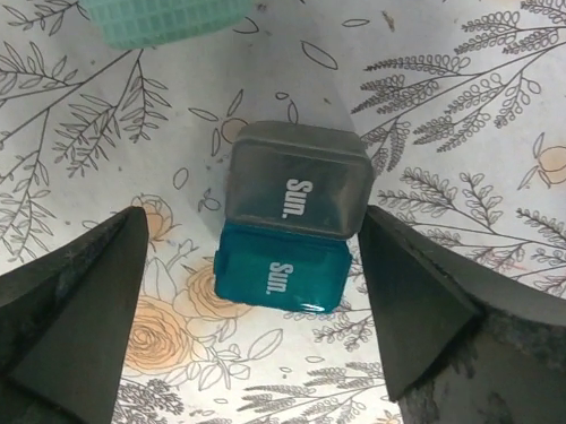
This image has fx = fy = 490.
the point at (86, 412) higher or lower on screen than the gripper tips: lower
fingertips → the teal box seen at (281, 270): 18 mm
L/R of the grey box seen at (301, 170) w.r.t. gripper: right
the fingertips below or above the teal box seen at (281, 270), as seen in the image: above
